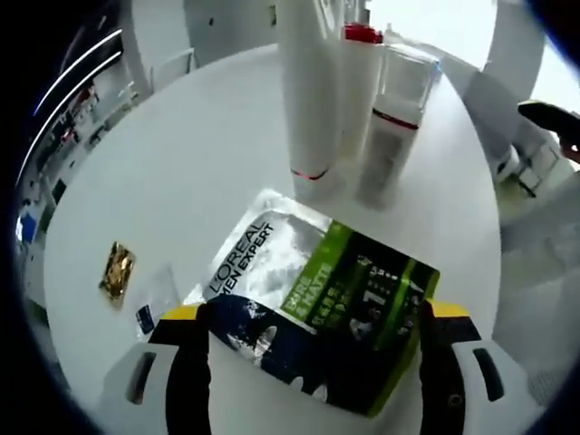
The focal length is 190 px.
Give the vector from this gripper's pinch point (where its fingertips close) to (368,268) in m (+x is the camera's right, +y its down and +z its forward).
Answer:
(0.044, -0.018, 0.002)

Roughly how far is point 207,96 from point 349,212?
0.421 meters

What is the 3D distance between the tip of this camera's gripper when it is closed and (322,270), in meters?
0.022

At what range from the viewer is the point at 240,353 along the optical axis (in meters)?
0.099

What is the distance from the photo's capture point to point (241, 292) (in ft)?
0.394

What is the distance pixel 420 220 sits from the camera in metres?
0.150

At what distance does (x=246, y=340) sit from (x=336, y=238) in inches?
3.76

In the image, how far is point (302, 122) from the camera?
92 millimetres

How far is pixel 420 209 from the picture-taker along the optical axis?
0.511ft

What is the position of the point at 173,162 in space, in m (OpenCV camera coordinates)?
(-0.180, -0.080, 0.200)

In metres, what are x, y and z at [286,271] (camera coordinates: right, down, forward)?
(-0.015, 0.033, 0.127)

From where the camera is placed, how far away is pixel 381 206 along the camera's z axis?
0.516 feet

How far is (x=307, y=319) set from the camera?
0.362ft

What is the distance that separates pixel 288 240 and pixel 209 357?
10.7cm

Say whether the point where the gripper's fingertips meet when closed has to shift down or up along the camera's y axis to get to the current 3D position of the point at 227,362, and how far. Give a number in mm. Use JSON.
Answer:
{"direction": "down", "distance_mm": 44}

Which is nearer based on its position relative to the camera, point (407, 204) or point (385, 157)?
point (385, 157)

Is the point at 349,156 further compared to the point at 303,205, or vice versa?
the point at 349,156

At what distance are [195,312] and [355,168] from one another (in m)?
0.178

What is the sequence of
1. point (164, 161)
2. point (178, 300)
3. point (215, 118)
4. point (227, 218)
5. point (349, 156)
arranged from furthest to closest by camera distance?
1. point (215, 118)
2. point (164, 161)
3. point (349, 156)
4. point (227, 218)
5. point (178, 300)

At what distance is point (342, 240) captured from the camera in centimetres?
13.8

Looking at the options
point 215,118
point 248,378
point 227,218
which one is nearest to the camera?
point 248,378

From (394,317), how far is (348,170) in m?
0.135

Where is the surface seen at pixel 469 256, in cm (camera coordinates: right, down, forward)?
(15.1, 3.1, 13.0)

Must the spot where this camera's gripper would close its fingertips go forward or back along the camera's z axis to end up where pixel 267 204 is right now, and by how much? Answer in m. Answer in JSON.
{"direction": "forward", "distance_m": 0.034}

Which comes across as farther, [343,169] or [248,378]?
[343,169]

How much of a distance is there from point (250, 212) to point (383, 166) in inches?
4.29

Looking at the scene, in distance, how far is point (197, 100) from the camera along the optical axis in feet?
1.052
